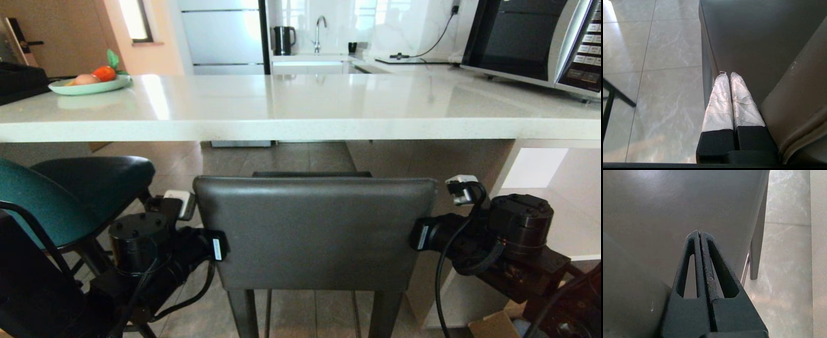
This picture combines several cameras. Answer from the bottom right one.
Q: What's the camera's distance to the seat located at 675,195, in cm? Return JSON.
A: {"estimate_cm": 29.8}
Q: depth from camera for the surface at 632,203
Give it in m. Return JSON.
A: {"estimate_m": 0.303}
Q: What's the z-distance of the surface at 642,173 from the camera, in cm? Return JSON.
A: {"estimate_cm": 34.2}
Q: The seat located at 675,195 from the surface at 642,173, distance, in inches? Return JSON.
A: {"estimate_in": 4.0}
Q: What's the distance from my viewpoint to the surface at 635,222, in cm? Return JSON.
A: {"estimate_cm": 28.0}
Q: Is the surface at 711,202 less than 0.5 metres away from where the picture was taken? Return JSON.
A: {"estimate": true}
